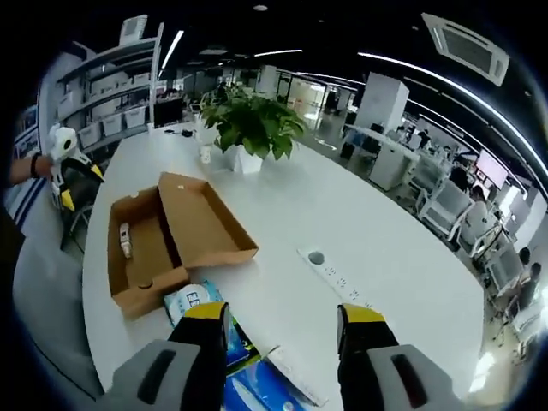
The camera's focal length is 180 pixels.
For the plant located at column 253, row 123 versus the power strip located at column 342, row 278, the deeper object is the plant.
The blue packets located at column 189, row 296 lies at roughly twenty-four centimetres from the camera.
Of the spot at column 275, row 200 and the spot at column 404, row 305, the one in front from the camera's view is the spot at column 404, row 305.
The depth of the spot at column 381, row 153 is two hundred fifty-six centimetres.
